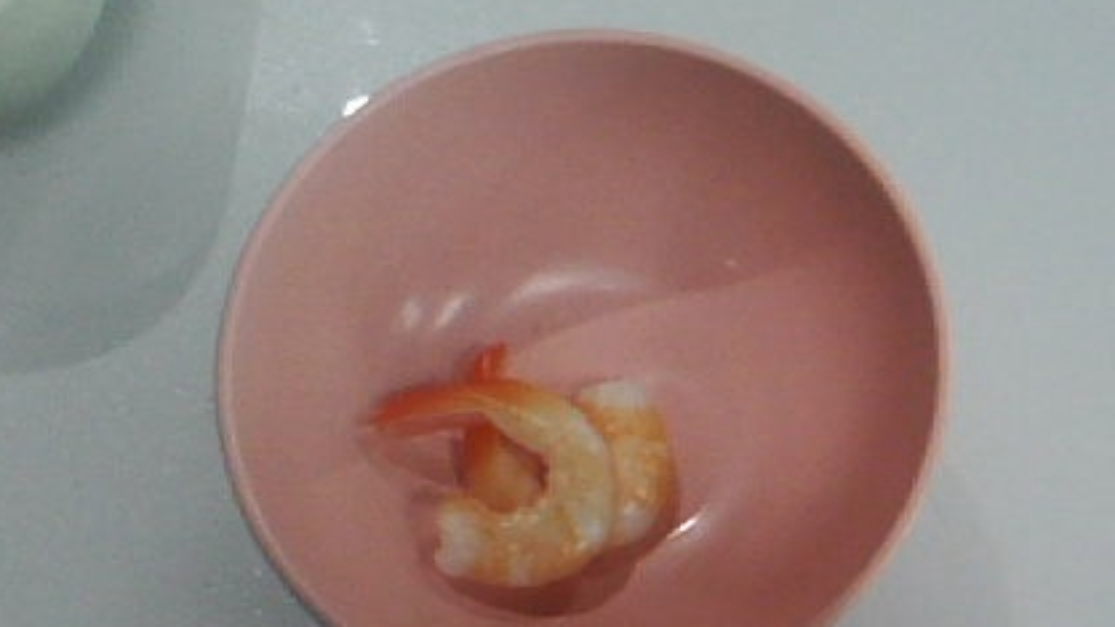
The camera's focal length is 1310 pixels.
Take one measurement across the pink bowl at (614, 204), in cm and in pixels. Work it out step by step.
True size ≈ 13.6 cm
Opposite edges: (220, 376), (945, 376)
Size in the image = 945 - 220 = 725 px
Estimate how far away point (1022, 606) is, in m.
0.29
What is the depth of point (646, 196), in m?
0.29
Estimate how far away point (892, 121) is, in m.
0.33
